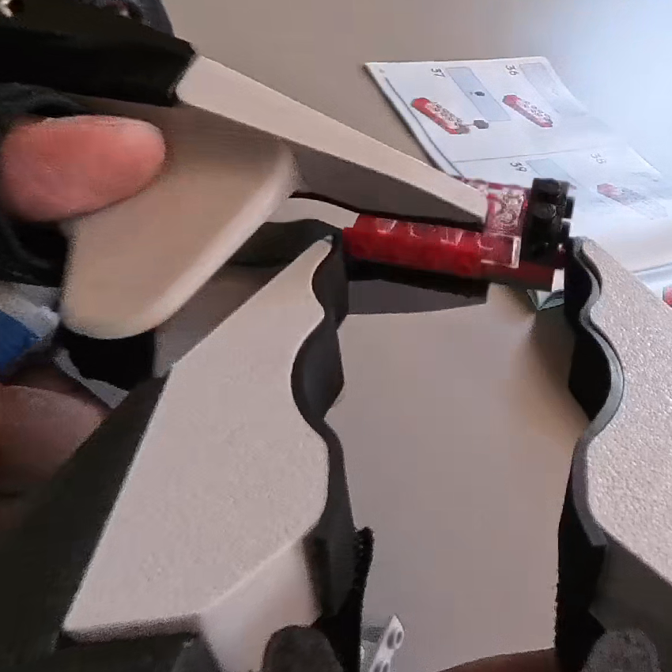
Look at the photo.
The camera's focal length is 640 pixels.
A straight line from the surface at 402,250 to the surface at 475,605 would be 10.6 centimetres long.
A straight line from the surface at 143,609 to the surface at 63,341 would be 11.3 centimetres long.
A straight line from the surface at 337,86 to the surface at 607,297 would be 27.8 centimetres long.
The distance between the camera and the surface at 337,86 comes out to 34.6 centimetres.
The image puts the surface at 402,250 at a depth of 13.6 centimetres.
Between the surface at 143,609 and the surface at 607,297, the object deeper in the scene is the surface at 607,297.
In camera coordinates, the surface at 475,605 has a depth of 17.8 centimetres.
From where the picture was taken, the surface at 63,341 is about 17.0 centimetres away.
